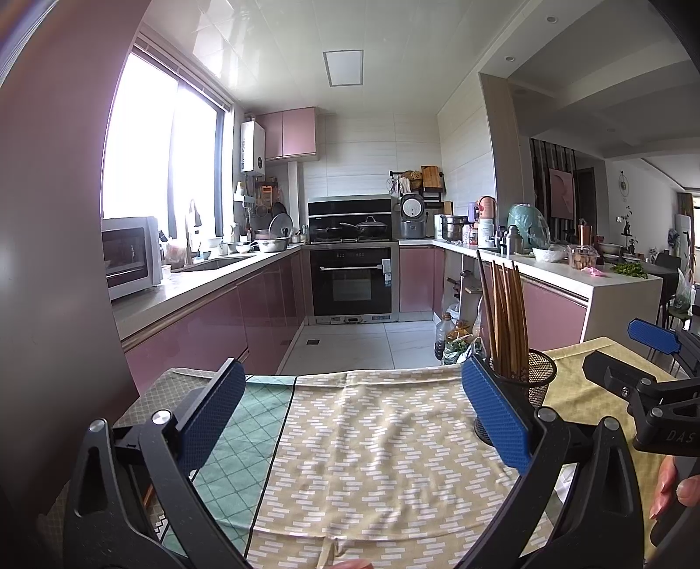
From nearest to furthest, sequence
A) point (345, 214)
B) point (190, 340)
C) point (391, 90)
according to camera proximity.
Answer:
point (190, 340)
point (391, 90)
point (345, 214)

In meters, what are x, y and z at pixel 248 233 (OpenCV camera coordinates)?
(-0.950, -0.449, 2.297)

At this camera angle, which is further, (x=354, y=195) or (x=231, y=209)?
(x=354, y=195)

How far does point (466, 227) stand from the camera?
2.000 metres

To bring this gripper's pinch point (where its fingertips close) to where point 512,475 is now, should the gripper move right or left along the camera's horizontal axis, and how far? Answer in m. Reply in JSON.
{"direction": "right", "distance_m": 0.170}

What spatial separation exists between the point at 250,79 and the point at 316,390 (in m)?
2.449

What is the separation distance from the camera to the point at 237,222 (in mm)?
2290

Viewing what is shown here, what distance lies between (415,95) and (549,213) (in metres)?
2.369

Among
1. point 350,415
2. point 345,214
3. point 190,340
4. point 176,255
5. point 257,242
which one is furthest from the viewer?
point 345,214

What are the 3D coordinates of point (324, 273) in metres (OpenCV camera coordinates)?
(-0.273, -0.091, 2.543)

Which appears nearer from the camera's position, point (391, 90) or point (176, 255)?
point (176, 255)

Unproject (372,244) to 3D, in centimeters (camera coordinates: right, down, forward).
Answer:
(17.7, -35.0, 246.8)

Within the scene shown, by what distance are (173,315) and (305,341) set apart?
1.685 m

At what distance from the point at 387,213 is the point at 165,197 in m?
2.146

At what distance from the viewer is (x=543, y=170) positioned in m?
2.776

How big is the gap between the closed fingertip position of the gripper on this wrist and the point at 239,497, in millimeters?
223

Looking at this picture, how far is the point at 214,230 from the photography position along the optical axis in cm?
221.3

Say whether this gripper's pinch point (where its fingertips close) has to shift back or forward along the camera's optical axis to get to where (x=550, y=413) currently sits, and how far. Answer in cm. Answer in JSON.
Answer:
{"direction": "back", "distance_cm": 7.1}

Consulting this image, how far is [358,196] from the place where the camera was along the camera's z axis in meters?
2.861

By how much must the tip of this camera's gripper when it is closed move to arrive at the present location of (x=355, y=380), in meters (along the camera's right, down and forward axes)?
(0.004, 0.120, 0.279)

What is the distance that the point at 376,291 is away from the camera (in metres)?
2.585

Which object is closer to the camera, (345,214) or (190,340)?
(190,340)

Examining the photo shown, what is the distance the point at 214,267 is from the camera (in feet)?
5.102

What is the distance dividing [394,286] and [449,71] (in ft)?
6.860

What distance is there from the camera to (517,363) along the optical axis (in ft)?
0.894

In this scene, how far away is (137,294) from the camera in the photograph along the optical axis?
68.7 cm

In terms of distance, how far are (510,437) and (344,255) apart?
2.470 meters
